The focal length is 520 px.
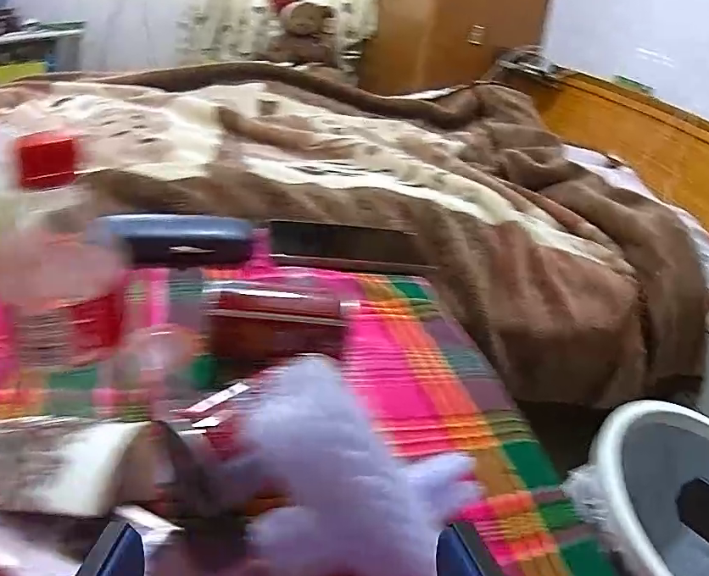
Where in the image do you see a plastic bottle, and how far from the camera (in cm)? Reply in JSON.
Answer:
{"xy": [54, 272], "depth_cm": 17.2}

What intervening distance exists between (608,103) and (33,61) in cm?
232.4

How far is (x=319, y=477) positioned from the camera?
16.6cm

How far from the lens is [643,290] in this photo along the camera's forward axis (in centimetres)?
82.6

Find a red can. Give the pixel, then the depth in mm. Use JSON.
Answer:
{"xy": [279, 320], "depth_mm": 293}

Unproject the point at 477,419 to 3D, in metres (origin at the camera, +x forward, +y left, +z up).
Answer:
(0.318, -0.080, -0.081)

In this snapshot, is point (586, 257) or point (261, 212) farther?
point (586, 257)

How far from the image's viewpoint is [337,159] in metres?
1.012

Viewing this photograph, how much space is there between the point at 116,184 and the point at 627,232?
852 millimetres

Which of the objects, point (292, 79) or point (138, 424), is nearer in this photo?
point (138, 424)

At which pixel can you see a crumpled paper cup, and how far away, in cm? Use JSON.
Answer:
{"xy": [45, 467], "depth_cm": 15.8}

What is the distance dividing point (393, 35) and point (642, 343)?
190.7 centimetres

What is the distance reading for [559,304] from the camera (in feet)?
2.541

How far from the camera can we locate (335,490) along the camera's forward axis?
16.6 cm

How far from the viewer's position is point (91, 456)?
0.161m

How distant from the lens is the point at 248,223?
454mm

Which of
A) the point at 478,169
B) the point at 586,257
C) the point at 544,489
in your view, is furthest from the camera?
the point at 478,169

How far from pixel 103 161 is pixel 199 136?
261mm

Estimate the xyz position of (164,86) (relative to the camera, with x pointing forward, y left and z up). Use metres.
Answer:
(1.438, 0.547, 0.637)

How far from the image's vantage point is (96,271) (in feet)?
0.602
